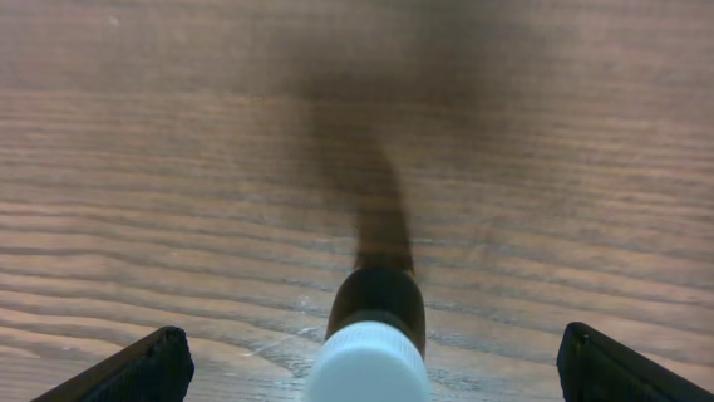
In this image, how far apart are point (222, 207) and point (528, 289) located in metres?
0.16

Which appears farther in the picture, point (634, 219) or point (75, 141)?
point (75, 141)

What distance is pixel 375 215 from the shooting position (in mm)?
207

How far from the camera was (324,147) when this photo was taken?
211 millimetres

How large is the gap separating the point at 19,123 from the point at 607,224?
1.038 ft

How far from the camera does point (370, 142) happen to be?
209 millimetres

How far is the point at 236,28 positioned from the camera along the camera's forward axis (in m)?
0.22

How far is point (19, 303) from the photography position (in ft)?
0.72

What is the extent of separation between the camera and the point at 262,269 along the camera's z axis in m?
0.21

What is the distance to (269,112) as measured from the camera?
215mm

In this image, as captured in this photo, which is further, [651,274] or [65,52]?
[65,52]

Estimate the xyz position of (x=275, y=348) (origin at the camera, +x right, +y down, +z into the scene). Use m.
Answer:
(-0.041, 0.075, 0.206)

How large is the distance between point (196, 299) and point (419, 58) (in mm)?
170

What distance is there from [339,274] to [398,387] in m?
0.12

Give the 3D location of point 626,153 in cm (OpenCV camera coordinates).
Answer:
(13.4, -2.3, 19.8)

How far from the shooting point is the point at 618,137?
199 mm

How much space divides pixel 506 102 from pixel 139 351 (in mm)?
190

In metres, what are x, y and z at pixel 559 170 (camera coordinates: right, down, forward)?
(0.101, -0.015, 0.200)

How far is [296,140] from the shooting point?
0.698 ft

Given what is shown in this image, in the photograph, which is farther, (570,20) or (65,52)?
(65,52)

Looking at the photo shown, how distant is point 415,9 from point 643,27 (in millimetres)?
115
